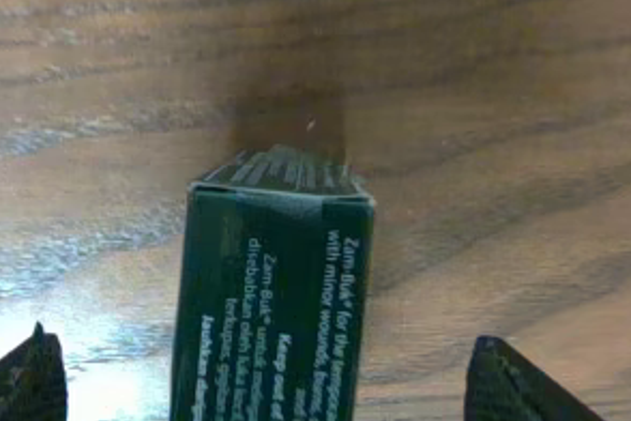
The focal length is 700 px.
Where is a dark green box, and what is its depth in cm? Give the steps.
Position in the image: (282, 207)
Edges: (177, 331), (359, 348)
Span in pixels = √((359 - 177)² + (348 - 331)²) = 183 px
True span ≈ 2.3 cm
Depth = focal length · true span / span in pixels = 700 · 2.3 / 183 = 8.8 cm
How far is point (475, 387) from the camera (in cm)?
9.1
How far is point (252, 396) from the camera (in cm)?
8.7
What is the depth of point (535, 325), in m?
0.154
